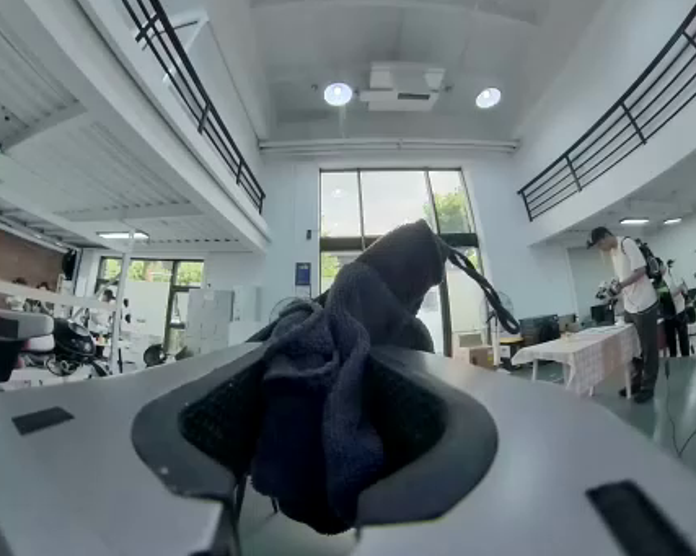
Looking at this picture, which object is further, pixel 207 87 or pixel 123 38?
pixel 207 87

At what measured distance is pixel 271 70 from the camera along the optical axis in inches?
146.46

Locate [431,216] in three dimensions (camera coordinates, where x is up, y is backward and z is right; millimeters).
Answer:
(1338, -5371, 1898)

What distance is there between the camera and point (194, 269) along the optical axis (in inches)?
191.69

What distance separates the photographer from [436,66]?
341.5 cm

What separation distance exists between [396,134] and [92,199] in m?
6.22

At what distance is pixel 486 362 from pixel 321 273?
11.271ft

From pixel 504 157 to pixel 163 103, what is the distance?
707.9 centimetres

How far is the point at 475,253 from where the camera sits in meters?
5.30

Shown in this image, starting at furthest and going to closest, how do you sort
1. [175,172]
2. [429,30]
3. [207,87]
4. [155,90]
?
[429,30], [207,87], [175,172], [155,90]

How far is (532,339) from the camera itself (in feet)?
13.48

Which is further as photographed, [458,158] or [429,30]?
[458,158]

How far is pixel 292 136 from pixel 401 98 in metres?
2.82

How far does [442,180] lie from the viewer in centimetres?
553.4

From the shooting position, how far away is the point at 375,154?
525.1cm

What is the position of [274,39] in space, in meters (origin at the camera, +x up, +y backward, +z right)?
(4.325, -3.078, -1.250)

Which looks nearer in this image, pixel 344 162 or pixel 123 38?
pixel 123 38

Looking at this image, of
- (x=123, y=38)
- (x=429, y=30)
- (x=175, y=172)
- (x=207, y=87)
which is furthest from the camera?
(x=429, y=30)

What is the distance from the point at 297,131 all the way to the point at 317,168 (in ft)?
3.75

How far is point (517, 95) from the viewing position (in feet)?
14.39

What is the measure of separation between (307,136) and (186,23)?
3539 mm

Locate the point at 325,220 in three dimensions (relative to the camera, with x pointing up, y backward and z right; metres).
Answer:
(1.213, -5.161, -0.480)

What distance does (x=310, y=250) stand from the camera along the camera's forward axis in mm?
4859
